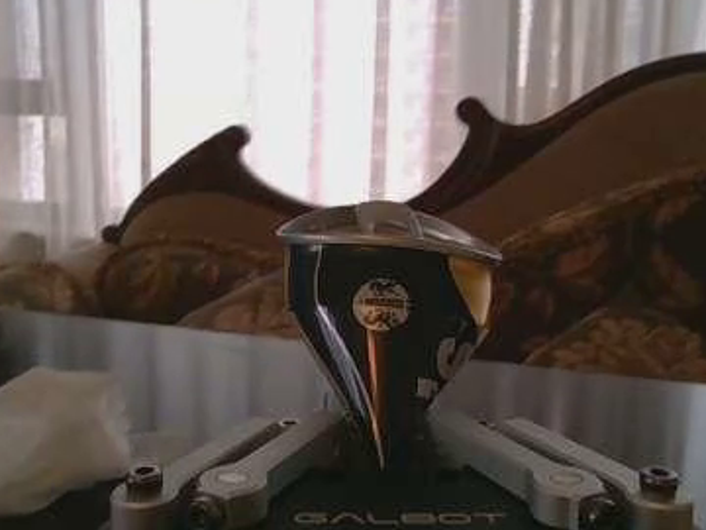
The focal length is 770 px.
<question>I want the depth gap: how far behind the spot at (169, 211) is the spot at (4, 6)? No need to be exact. Tell me briefly.</question>
<answer>Estimated 2 ft.</answer>
<question>I want the depth gap: how far behind the spot at (528, 352) is the spot at (283, 122)? No need to be exact. Tell me briefly.</question>
<answer>Estimated 3 ft.</answer>
<question>What distance separates the spot at (342, 185) from the camera? No need to be exact. Tell me briefly.</question>
<answer>About 8 ft from the camera.</answer>
<question>Let me check the distance from the spot at (299, 2) to the spot at (528, 352). No need to be exact. Tell me briefly.</question>
<answer>5 ft or so.</answer>
<question>the depth at the spot at (299, 2)? No need to be exact. Tell me briefly.</question>
<answer>It's 7 ft away.</answer>
<question>What's the depth to the spot at (255, 32)? No need to be exact. Tell me briefly.</question>
<answer>About 8 ft.</answer>
<question>Quick check: how far is the spot at (255, 32) from the spot at (342, 185)? No need to be exact. Tell me briefly.</question>
<answer>Estimated: 2 ft.</answer>
<question>how far apart the spot at (283, 122) and the spot at (4, 6)
No need to be exact. Tell me briefly.</question>
<answer>About 3 ft, straight-line.</answer>
